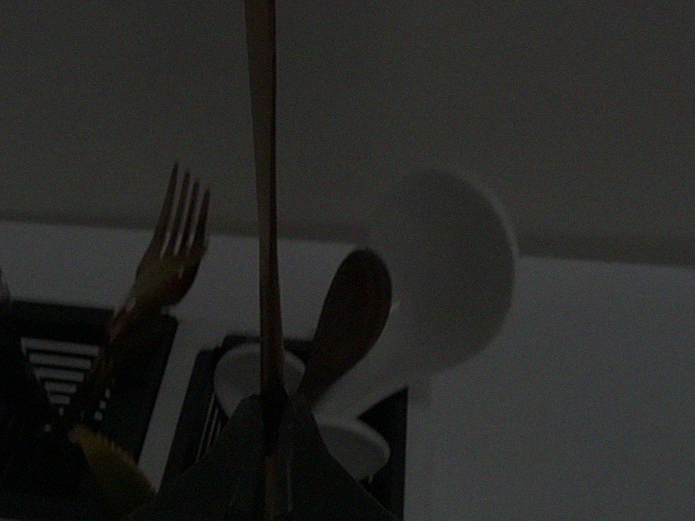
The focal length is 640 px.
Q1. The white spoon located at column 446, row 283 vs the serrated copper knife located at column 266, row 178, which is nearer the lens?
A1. The serrated copper knife

